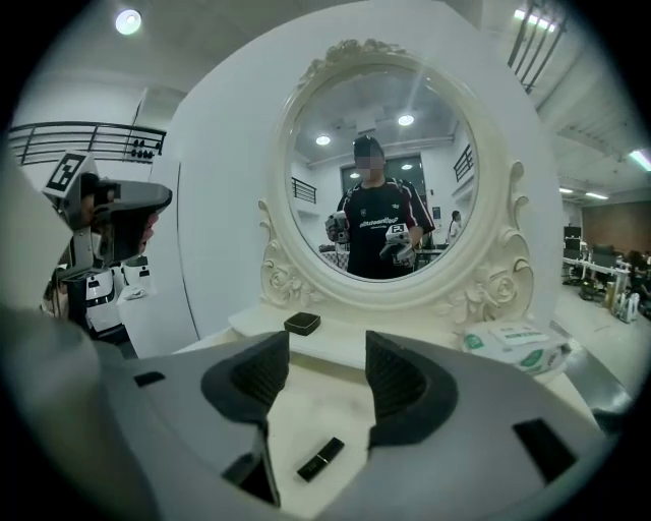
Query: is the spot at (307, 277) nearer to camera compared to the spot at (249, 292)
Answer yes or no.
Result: Yes.
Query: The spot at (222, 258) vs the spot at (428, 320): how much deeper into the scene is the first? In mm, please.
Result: 372
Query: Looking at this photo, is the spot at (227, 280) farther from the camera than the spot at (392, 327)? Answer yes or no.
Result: Yes.
